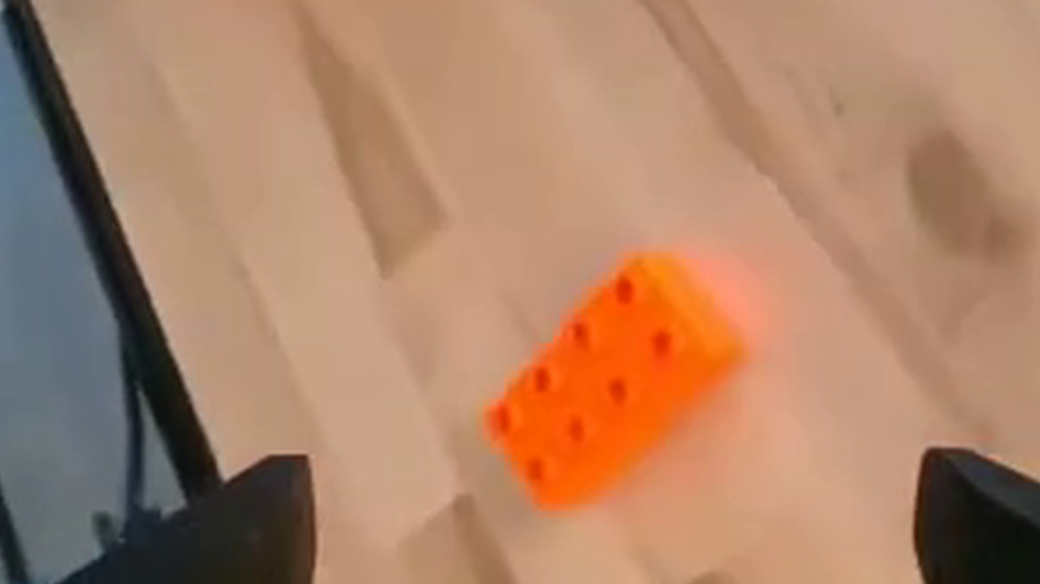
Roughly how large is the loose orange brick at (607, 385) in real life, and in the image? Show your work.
True span: about 7.1 cm
Endpoints: (515, 478), (713, 280)
Span in pixels = sqrt((713 - 515)^2 + (478 - 280)^2) = 280 px
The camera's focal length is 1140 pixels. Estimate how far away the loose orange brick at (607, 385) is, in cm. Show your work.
Depth = focal length * true span / span in pixels = 1140 * 7.1 / 280 = 28.9 cm
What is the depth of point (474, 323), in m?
0.328
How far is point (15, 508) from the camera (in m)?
1.988
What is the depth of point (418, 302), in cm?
34.2
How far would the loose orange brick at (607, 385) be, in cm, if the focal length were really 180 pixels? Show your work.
Depth = focal length * true span / span in pixels = 180 * 7.1 / 280 = 4.6 cm
